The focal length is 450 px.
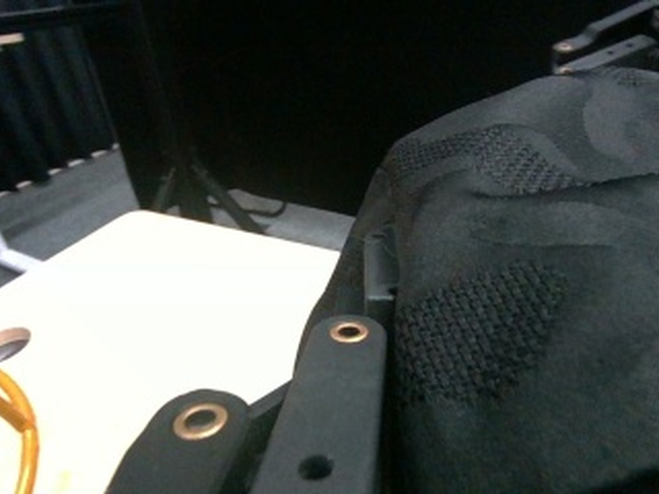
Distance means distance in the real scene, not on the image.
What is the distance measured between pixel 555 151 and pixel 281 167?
1518mm

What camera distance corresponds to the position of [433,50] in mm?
1084

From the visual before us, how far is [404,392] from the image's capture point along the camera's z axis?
0.071 meters

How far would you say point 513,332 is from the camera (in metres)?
0.064

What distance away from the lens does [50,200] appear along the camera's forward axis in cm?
213.1

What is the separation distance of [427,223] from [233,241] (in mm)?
501

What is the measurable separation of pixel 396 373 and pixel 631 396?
0.034 m

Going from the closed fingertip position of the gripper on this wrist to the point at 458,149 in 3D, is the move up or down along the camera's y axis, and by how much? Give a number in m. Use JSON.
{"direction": "up", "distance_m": 0.028}

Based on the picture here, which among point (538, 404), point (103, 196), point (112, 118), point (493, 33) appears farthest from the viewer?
point (103, 196)

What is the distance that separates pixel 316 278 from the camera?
0.495 metres

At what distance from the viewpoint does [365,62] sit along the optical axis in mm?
1197

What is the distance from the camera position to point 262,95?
4.689ft

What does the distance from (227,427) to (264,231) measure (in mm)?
1752

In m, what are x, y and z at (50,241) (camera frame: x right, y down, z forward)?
(-1.078, -0.020, 1.816)

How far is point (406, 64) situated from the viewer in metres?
1.142

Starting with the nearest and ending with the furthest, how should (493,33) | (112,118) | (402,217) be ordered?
(402,217)
(493,33)
(112,118)

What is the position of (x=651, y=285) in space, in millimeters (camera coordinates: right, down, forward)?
(45, 5, 59)

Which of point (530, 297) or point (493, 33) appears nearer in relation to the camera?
point (530, 297)

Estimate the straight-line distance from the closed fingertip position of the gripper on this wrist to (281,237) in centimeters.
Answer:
166.0

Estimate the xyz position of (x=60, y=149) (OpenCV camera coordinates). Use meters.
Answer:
(-1.314, -0.481, 2.297)

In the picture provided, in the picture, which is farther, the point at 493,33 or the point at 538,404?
the point at 493,33

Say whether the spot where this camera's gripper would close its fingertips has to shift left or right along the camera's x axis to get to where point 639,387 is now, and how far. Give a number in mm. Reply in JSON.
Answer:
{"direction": "right", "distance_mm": 20}

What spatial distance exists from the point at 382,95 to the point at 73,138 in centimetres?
180.8

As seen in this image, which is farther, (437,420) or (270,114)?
(270,114)

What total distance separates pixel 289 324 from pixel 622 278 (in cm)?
39.2

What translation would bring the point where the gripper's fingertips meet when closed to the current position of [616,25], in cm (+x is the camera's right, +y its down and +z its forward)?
(12.3, -11.7, 9.6)

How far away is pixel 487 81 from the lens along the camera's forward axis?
1056mm
